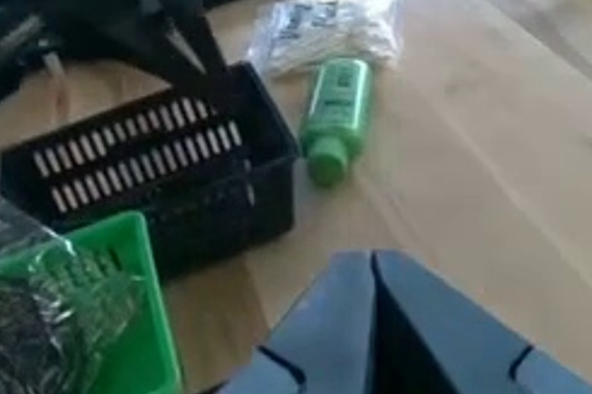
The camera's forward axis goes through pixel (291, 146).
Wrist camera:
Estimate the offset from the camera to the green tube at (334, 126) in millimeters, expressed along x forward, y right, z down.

(437, 16, -8)

